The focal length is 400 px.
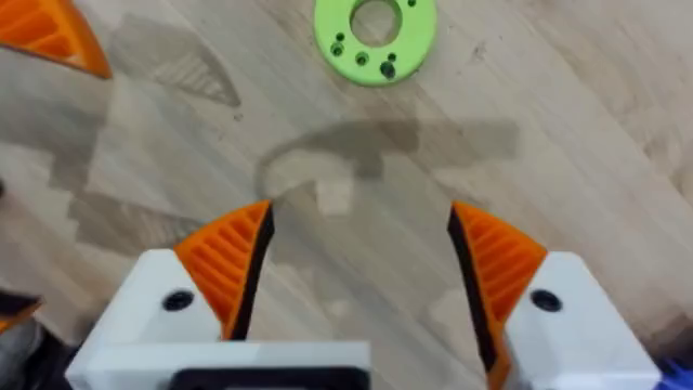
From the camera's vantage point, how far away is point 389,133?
314mm

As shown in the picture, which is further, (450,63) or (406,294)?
(406,294)

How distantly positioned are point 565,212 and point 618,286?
0.082 metres

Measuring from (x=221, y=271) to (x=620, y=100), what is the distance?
32.8 centimetres

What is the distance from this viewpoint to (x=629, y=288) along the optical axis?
336 millimetres

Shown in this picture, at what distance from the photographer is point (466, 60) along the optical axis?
0.306 meters

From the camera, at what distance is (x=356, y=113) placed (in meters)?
0.312

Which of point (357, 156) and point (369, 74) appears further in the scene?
point (357, 156)

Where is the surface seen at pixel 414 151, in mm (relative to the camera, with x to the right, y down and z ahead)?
(50, -31, 316)

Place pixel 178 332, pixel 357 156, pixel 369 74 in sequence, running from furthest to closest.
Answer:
pixel 357 156, pixel 369 74, pixel 178 332

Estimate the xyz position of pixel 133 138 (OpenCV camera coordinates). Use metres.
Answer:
(-0.171, -0.041, 0.312)

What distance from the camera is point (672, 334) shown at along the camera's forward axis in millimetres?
342

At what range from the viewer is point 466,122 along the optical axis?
313 millimetres

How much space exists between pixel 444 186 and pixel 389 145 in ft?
0.184

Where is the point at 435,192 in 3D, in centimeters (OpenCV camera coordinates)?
(6.9, 0.2, 32.1)

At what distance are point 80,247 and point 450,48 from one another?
0.337m

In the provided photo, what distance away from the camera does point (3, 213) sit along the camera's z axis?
1.046ft

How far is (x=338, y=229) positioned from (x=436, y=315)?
0.369ft

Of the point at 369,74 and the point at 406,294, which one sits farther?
the point at 406,294

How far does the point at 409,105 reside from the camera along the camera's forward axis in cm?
31.1

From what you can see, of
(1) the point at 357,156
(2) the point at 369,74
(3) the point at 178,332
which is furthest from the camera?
(1) the point at 357,156

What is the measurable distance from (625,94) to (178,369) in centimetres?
35.8

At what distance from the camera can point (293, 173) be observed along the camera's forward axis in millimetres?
317
